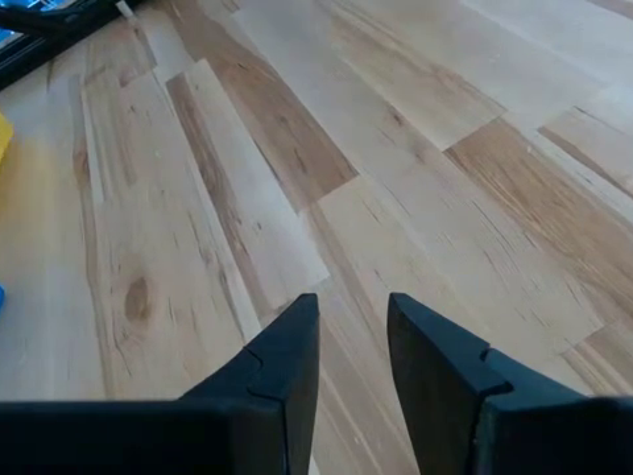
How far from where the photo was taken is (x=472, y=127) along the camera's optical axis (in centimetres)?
24.1

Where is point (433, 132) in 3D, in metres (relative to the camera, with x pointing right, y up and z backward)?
(0.068, 0.061, -0.250)

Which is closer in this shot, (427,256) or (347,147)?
(427,256)

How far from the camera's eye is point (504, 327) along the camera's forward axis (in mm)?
178

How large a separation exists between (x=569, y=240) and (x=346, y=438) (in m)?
0.129

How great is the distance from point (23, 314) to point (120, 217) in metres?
0.092

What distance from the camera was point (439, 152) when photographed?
24.0 centimetres

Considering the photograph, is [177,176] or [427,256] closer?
[427,256]

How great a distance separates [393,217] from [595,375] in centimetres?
11.2

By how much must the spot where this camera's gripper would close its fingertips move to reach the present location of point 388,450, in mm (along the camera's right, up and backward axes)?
(18, -65, -59)

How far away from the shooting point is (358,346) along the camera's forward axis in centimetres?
19.6

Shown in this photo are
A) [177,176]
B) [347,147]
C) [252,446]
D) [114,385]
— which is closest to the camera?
[252,446]

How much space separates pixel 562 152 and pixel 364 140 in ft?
0.354

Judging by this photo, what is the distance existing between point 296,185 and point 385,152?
5.8cm

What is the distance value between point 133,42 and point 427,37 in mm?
339

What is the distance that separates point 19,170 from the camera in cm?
40.7

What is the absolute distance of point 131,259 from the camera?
0.282 m

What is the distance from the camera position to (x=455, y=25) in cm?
29.4

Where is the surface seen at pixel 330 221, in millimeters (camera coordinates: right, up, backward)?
(8, 9, -241)

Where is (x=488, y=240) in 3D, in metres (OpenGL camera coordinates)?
(0.081, -0.002, -0.201)

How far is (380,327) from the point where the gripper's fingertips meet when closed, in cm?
9.3

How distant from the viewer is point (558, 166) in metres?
0.209

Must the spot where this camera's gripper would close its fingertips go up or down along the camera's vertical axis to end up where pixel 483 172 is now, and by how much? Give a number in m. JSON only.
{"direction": "up", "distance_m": 0.053}

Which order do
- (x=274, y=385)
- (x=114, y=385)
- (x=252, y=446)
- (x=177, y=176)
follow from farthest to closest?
(x=177, y=176) → (x=114, y=385) → (x=274, y=385) → (x=252, y=446)

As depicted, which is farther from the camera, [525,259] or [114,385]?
[114,385]

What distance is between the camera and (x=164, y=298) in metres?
0.253

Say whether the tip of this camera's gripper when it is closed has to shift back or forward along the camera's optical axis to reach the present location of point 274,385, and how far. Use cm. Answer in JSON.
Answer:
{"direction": "back", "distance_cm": 4.7}
